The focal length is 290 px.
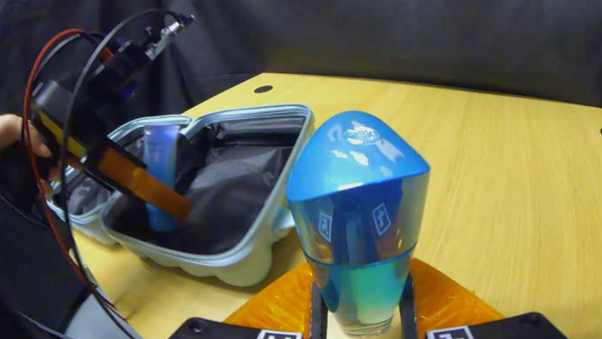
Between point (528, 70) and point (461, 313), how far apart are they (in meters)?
0.63

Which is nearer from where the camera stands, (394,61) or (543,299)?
(543,299)

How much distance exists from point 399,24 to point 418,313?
0.64 metres

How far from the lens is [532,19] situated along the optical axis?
0.34 m

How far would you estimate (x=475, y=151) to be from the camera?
368 mm

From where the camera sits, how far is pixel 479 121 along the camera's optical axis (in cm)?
42.9

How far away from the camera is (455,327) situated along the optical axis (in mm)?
70

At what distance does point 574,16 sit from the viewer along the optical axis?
272mm

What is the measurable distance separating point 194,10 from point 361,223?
1015 mm

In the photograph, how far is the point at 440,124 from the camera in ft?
1.47

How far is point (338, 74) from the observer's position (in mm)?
711

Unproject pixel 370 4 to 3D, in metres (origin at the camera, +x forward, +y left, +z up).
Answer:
(0.527, -0.142, 0.429)

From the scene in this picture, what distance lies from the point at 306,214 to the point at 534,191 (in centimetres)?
35.4

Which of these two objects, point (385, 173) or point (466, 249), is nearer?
point (385, 173)

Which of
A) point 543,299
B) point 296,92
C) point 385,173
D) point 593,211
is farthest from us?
point 296,92

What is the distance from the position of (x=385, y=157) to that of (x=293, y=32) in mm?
748

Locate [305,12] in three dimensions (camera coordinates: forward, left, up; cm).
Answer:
(62.5, 0.9, 45.7)

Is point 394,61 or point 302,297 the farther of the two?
point 394,61

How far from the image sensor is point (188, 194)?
40.9 cm

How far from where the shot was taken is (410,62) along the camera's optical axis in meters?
0.58

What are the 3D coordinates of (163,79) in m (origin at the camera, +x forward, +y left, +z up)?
(1.005, 0.588, 0.388)

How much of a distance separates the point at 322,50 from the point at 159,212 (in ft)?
1.96

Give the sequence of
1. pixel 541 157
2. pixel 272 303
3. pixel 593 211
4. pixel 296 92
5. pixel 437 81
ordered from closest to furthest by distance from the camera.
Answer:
pixel 272 303, pixel 593 211, pixel 541 157, pixel 437 81, pixel 296 92
